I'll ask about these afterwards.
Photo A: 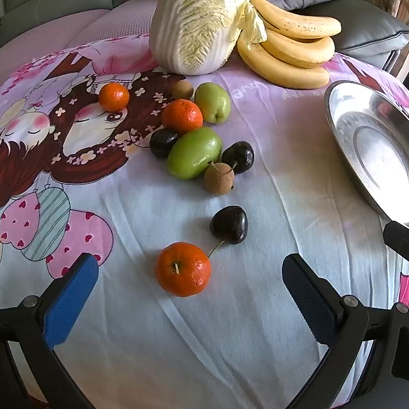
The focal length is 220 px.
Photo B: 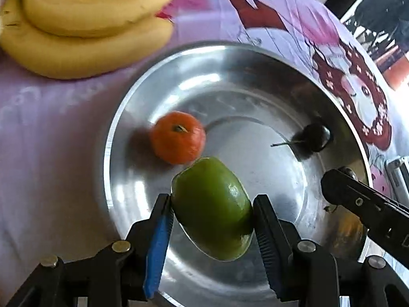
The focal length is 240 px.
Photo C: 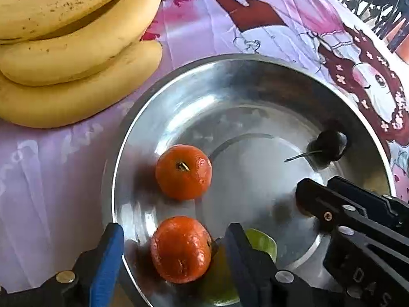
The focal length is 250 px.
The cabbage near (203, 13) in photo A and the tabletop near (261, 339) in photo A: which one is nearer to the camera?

The tabletop.

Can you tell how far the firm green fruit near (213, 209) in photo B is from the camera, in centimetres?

10.1 centimeters.

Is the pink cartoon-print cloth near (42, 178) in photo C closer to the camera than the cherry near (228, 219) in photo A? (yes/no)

No.

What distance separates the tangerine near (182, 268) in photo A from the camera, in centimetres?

13.1 centimeters.

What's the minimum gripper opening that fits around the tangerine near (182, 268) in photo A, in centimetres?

3.8 centimeters.

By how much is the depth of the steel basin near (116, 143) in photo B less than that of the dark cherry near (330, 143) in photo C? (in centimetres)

4.3 centimeters.

